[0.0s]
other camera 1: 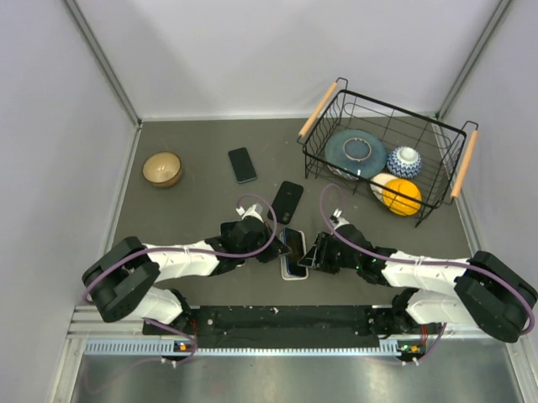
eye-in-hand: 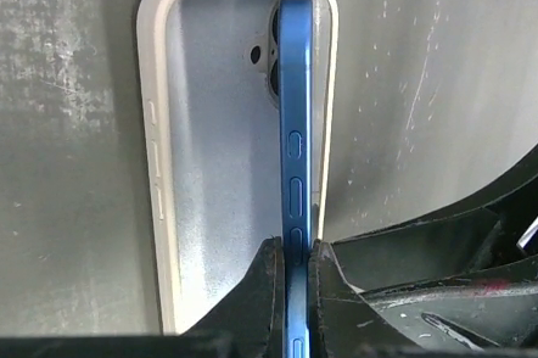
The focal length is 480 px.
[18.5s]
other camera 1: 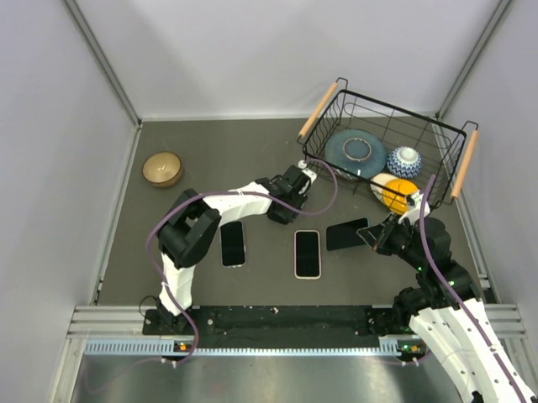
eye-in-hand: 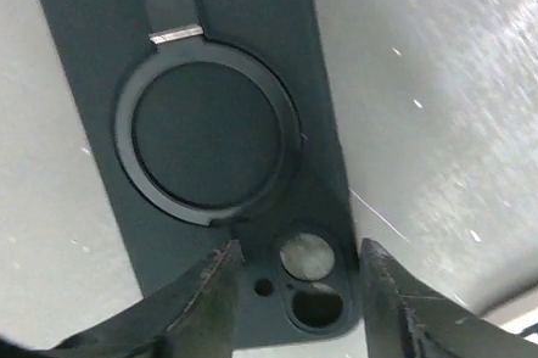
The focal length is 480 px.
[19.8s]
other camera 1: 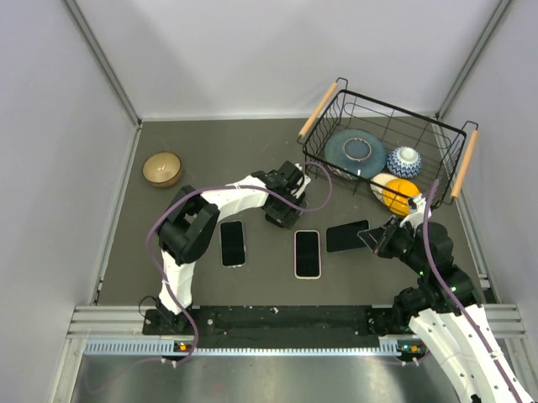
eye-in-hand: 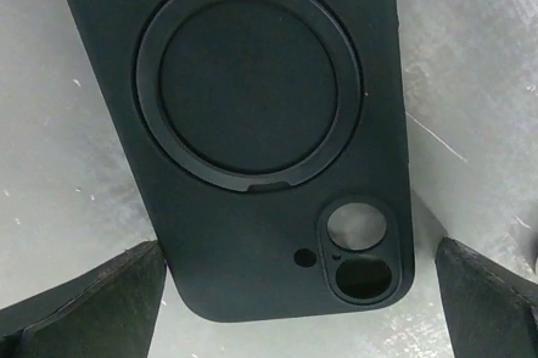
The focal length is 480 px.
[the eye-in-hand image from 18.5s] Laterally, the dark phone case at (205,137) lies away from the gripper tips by 2.8 centimetres to the left.
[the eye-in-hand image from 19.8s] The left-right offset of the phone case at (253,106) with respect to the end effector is 1.1 centimetres to the left.
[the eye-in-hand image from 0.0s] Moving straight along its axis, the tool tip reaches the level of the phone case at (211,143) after 3.5 centimetres.
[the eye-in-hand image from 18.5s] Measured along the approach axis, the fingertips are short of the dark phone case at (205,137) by 2.1 centimetres.
